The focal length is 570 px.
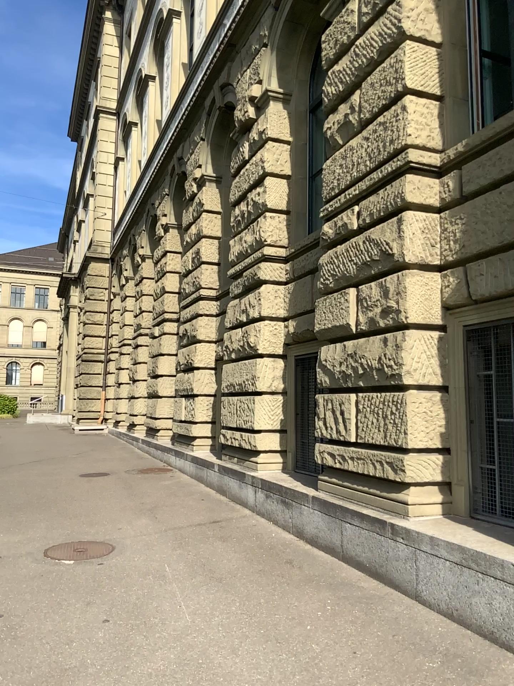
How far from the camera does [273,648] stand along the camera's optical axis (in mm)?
3432

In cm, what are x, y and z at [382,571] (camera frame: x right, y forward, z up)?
(98, 441, -181)

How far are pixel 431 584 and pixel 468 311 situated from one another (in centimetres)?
207

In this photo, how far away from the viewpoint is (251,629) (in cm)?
367

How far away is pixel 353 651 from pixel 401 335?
245cm

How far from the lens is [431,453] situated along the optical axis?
15.3 ft

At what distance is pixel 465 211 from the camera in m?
4.54

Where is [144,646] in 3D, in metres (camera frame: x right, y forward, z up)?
(-0.67, 3.43, -1.86)

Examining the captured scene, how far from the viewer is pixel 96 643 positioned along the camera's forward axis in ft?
11.2

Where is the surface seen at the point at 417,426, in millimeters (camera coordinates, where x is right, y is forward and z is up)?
(1336, 4730, -747)

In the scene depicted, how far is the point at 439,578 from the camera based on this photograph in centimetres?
392

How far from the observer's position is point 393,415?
4.81 meters

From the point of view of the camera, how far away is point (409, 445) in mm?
4734

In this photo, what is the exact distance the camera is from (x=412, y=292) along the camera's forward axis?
16.0 ft
